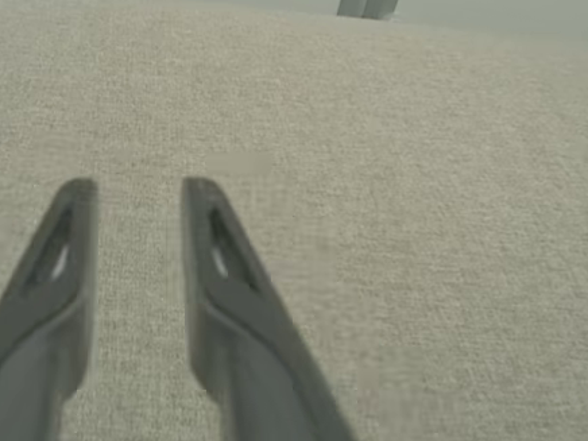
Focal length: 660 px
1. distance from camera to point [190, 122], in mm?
292 mm from the camera.
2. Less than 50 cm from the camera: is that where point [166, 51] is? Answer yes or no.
yes
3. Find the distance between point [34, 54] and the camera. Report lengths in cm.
The camera is 30.9 cm from point [34, 54].
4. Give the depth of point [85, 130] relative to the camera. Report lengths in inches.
Looks like 10.6 in.
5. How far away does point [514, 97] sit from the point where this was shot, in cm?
About 37.9 cm from the camera.
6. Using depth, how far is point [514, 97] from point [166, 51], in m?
Best guess: 0.184 m.
